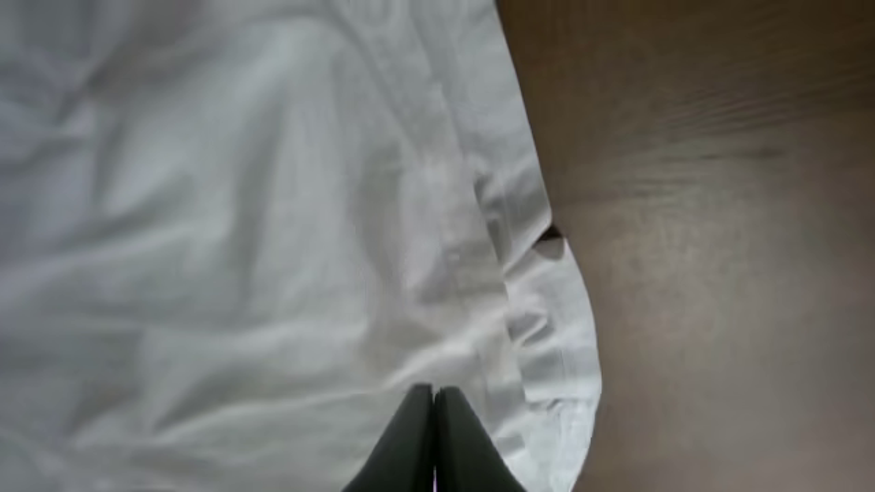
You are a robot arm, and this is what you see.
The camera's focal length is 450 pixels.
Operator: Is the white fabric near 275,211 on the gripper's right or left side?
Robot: left
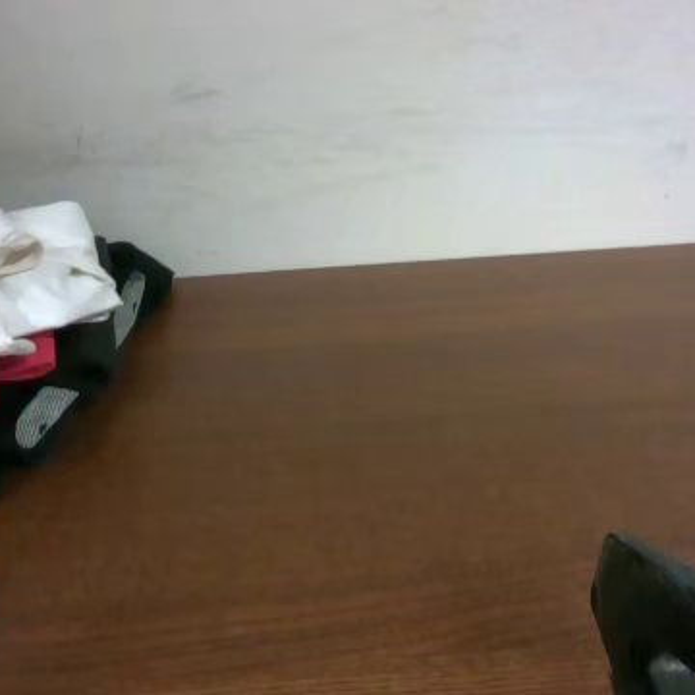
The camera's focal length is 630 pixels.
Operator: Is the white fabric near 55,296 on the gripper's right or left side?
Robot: left
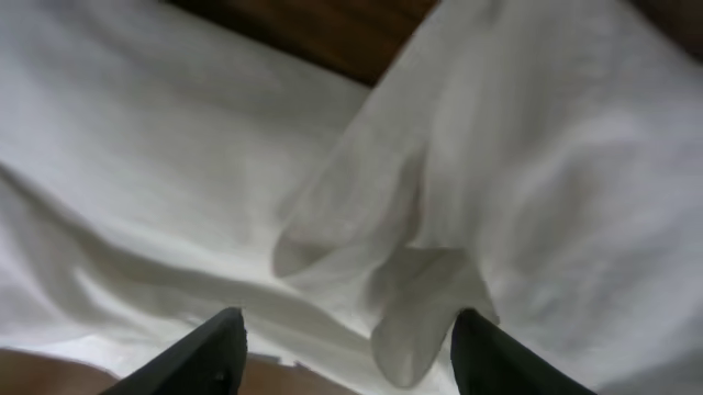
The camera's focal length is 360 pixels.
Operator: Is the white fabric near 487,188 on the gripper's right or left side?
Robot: right
